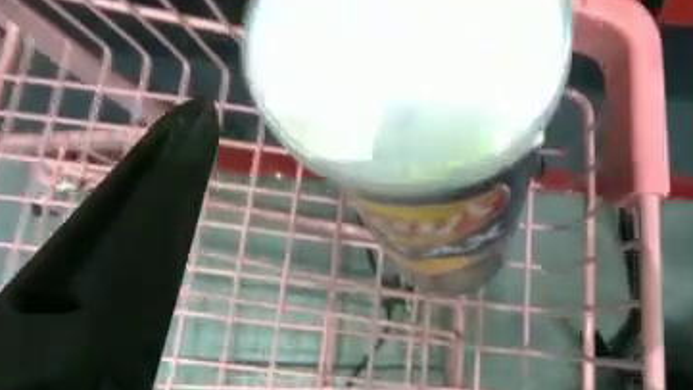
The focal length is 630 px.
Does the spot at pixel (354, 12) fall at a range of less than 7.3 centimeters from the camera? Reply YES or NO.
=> NO.
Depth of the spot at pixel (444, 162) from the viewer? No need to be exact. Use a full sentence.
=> The spot at pixel (444, 162) is at a depth of 13 centimeters.
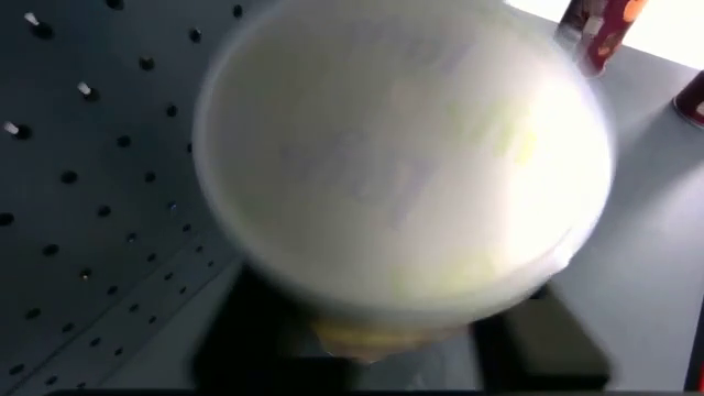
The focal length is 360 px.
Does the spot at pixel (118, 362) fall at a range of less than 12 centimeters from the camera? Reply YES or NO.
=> NO.
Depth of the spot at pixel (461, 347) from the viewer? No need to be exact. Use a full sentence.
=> The spot at pixel (461, 347) is at a depth of 23 centimeters.
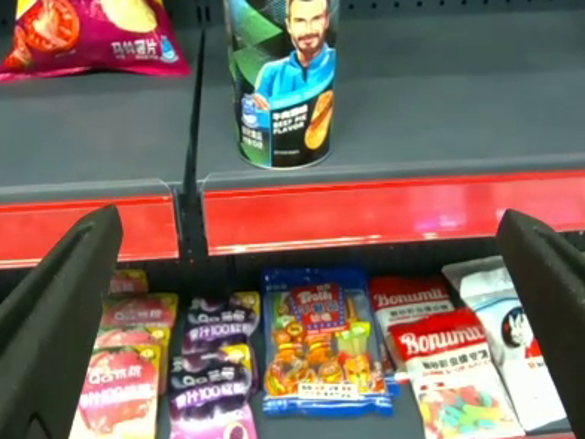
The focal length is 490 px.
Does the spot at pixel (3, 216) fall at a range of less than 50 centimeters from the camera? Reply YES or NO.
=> YES.
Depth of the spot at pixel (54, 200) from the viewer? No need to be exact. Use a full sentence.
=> The spot at pixel (54, 200) is at a depth of 29 centimeters.
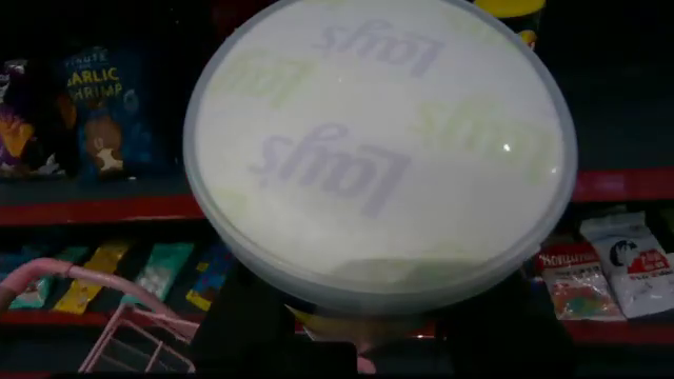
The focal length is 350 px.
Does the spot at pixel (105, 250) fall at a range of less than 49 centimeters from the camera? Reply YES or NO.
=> NO.
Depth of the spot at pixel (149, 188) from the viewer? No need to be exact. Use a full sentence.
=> The spot at pixel (149, 188) is at a depth of 59 centimeters.
